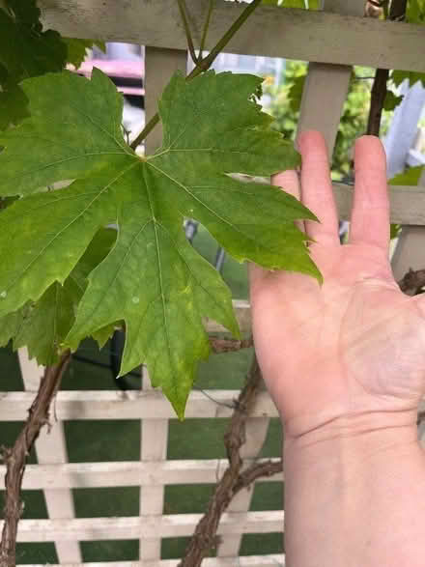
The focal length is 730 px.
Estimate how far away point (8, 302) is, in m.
0.39
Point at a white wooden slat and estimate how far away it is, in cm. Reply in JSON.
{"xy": [155, 429], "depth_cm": 63.6}
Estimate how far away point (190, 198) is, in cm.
40.8
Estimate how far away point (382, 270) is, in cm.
46.5
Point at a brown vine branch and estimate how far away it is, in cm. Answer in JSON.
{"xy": [229, 475], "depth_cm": 59.6}
